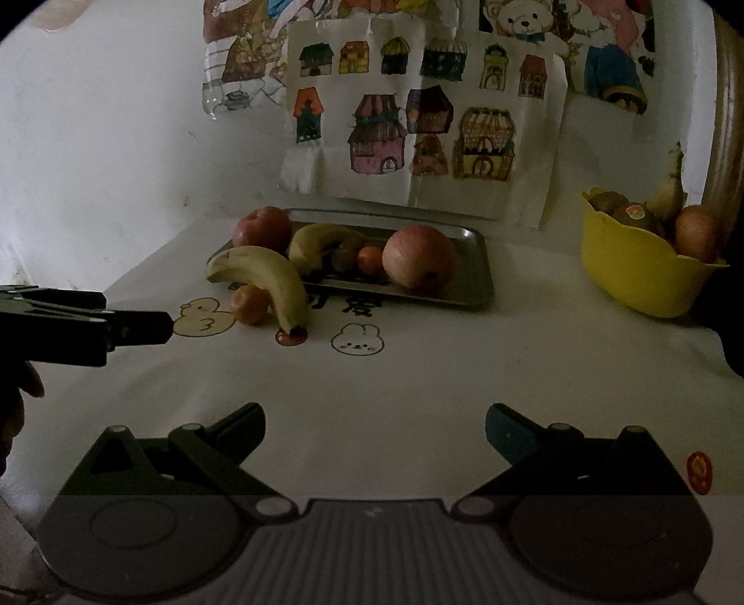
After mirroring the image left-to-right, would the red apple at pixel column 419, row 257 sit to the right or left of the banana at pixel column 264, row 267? Left
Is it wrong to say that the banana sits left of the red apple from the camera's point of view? No
